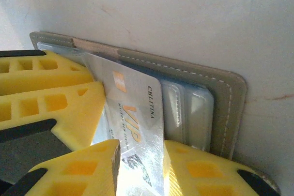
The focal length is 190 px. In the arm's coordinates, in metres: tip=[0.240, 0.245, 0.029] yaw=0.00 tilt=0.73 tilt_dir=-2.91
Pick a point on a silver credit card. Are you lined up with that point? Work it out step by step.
Silver credit card: at (134, 104)
Going straight down, the gripper lands at: (154, 134)
Error right in the image ≈ -0.014 m
Error up in the image ≈ 0.012 m
Image right, in the arm's axes = (cos(yaw), sin(yaw)) = (cos(0.00), sin(0.00)) = (1.000, 0.000)
Image up, in the arm's axes = (-sin(yaw), cos(yaw)) = (0.000, 1.000)
Move = error right × image right + error up × image up = -0.014 × (1.000, 0.000) + 0.012 × (0.000, 1.000) = (-0.014, 0.012) m
New position = tip + move = (0.240, 0.245) + (-0.014, 0.012) = (0.226, 0.257) m
Length of the move = √((-0.014)² + 0.012²) = 0.018 m
Lined up (within 0.02 m)? 0.018 < 0.02, so yes
